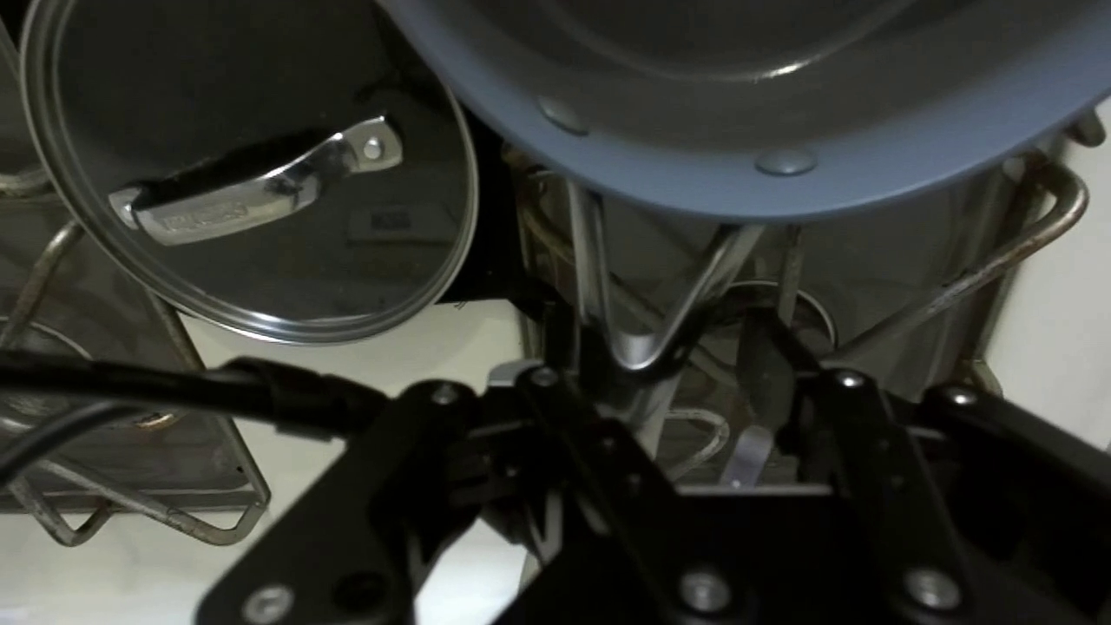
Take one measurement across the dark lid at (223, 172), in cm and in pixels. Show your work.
Actual size ≈ 17.1 cm
Opposite edges: (49, 172), (477, 172)
Size in the image = 477 - 49 = 428 px
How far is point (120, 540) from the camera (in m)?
0.428
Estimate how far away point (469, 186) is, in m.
0.248
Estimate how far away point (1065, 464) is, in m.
0.107
